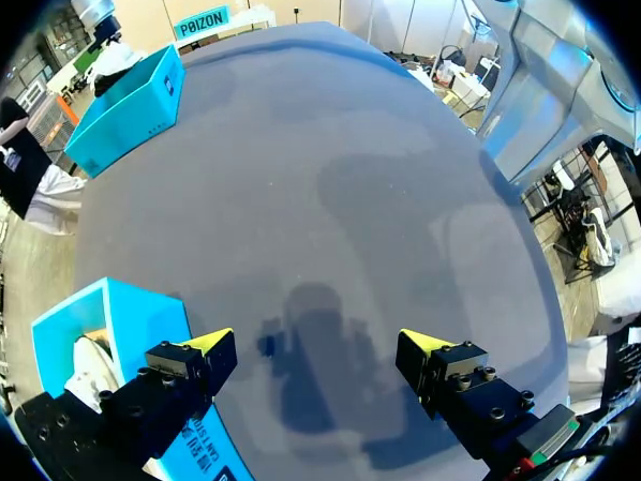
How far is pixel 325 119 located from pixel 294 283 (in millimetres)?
308

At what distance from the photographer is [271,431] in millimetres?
207

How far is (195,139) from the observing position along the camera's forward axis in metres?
0.377

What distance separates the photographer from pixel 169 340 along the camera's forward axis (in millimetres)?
199

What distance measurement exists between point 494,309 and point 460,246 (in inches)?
4.62

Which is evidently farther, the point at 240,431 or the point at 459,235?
the point at 459,235

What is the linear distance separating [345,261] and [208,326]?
20.1 cm

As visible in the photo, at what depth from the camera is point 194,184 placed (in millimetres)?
335

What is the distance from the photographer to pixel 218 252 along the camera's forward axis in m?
0.293

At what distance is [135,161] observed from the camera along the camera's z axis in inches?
14.44

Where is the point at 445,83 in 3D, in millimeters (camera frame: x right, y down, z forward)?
(1338, -1700, 1714)

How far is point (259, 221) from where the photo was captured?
1.016 feet

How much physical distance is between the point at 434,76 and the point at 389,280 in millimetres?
2572

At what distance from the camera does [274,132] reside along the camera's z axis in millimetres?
376

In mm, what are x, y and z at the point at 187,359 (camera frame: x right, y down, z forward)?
(-47, 41, 61)

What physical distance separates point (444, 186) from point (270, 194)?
0.285m

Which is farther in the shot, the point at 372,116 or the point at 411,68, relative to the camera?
the point at 411,68

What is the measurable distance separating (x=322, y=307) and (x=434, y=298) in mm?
153

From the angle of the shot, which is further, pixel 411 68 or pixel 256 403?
pixel 411 68

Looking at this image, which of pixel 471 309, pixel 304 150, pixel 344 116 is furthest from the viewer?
pixel 344 116

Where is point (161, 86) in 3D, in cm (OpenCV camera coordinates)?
(-35.5, -35.3, 32.4)

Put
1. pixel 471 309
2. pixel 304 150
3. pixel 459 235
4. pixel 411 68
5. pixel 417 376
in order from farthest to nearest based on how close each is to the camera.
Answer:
pixel 411 68 → pixel 304 150 → pixel 459 235 → pixel 471 309 → pixel 417 376

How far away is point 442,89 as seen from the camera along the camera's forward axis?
1730mm
